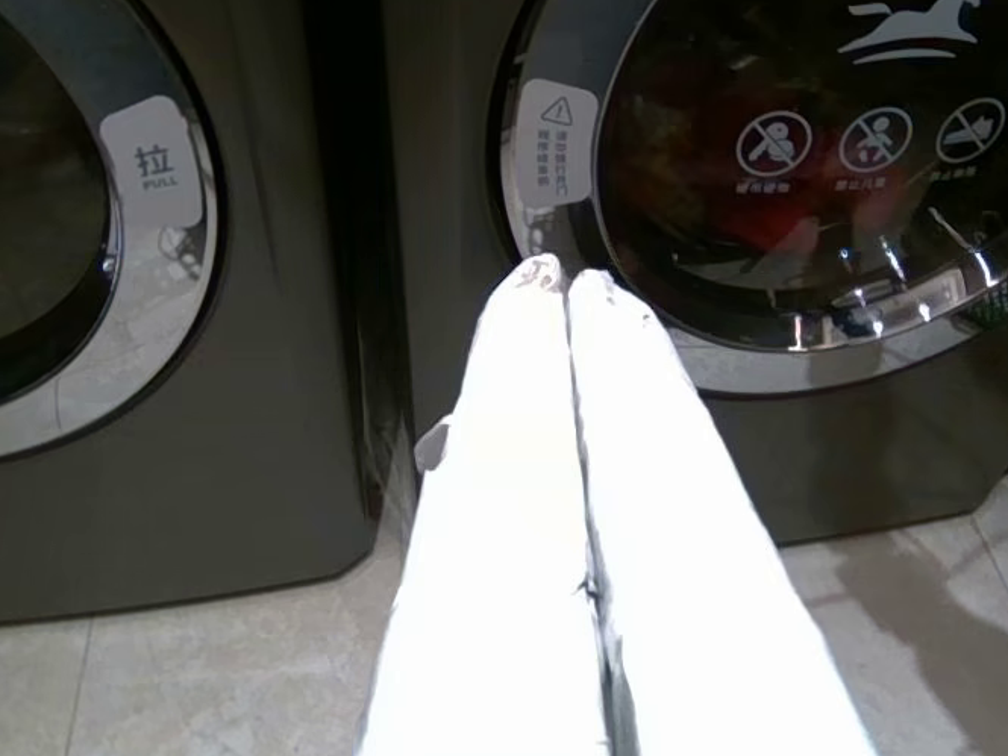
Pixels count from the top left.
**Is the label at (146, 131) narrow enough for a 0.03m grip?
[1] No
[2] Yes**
[1] No

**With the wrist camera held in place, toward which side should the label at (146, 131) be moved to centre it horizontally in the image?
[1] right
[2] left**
[1] right

